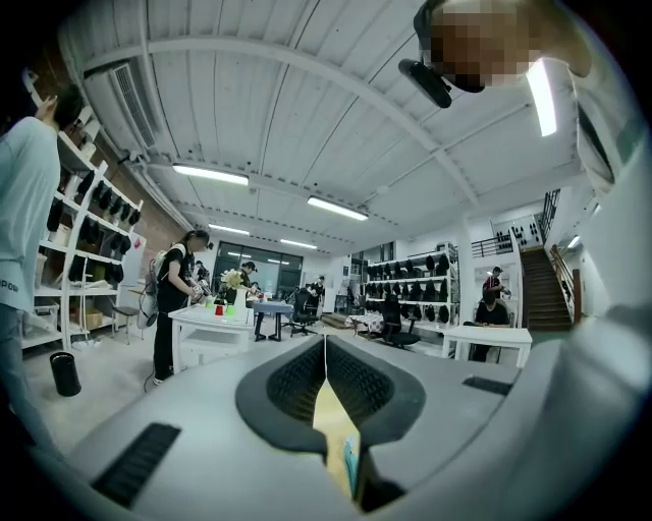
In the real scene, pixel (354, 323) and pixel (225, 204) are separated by 13.8 feet, point to point.
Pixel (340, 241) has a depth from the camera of 17.6 feet.
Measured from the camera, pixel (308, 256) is 17.8 feet away.
